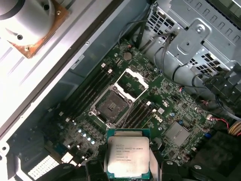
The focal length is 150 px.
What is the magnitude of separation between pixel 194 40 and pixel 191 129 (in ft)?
0.674

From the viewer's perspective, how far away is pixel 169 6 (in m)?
0.279

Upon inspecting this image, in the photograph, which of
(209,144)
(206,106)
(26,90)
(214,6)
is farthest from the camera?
(26,90)

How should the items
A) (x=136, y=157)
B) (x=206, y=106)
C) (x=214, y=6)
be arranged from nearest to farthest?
1. (x=136, y=157)
2. (x=214, y=6)
3. (x=206, y=106)

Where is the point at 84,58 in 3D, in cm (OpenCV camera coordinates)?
(-6.2, -5.8, 26.3)

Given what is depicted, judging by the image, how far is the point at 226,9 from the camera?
0.915ft

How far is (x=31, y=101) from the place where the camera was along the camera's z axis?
0.206m

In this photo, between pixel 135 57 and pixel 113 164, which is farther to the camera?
pixel 135 57

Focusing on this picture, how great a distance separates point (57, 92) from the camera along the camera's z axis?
28.0 cm

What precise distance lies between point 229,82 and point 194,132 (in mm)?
142

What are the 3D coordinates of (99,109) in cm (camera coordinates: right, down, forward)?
(-4.8, 4.2, 35.3)

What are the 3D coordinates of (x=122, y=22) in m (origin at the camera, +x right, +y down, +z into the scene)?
(0.005, -0.134, 0.287)

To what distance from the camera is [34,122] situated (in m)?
0.279

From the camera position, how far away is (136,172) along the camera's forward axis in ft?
0.497

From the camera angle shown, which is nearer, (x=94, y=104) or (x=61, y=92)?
(x=61, y=92)

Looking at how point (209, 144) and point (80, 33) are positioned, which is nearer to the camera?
point (209, 144)

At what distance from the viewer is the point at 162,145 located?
0.290 m

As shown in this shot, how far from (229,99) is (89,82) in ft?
0.960

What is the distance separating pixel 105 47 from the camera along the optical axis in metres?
0.316

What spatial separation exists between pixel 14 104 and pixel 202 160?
458 millimetres

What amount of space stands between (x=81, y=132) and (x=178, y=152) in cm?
23.5

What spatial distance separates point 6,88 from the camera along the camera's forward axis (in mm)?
378

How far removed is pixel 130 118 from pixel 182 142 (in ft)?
0.434
